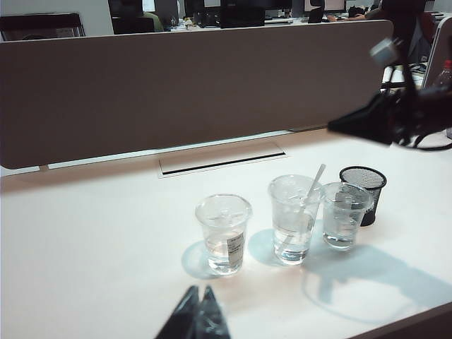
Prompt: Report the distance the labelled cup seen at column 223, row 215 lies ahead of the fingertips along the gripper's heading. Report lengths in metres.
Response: 0.362

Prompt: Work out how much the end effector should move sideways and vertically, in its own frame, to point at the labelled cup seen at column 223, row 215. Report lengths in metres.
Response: 0.008 left; 0.242 down

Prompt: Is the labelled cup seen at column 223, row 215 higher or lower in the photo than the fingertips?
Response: higher

